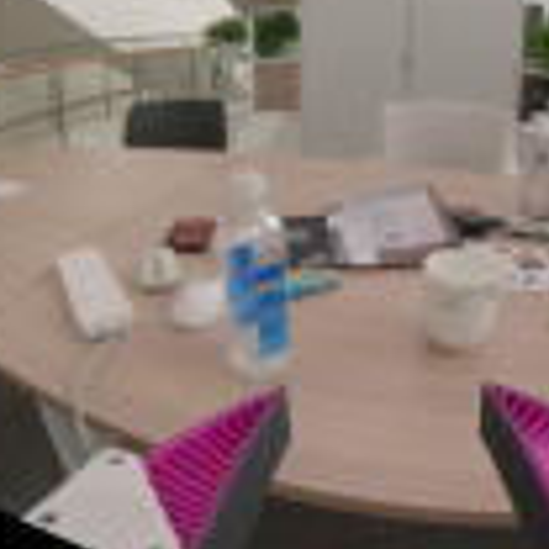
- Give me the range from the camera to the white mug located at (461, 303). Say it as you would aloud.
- eighteen inches
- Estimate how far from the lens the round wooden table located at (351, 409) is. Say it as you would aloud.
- seventeen inches
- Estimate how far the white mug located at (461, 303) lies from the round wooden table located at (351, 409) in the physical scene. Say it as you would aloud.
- six inches
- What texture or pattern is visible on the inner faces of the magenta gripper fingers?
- Parallel ridges
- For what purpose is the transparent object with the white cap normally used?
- Holding a drink
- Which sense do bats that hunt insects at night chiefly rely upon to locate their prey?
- They chiefly rely upon hearing, using the echoes of their own calls to locate prey.
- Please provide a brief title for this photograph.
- Gripper Facing a Cluttered Table
